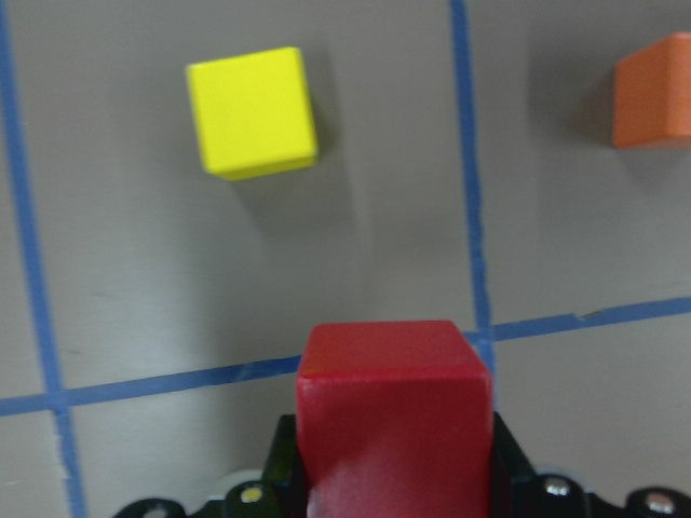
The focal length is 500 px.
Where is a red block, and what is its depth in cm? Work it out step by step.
Location: (394, 394)
Opposite edges: (297, 419), (491, 419)
Size in the image = 491 - 297 = 194 px
Real size: about 4.9 cm
Distance = focal length * real size / size in the image = 500 * 4.9 / 194 = 12.6 cm
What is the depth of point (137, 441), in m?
0.274
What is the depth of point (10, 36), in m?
0.250
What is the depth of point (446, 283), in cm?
27.4
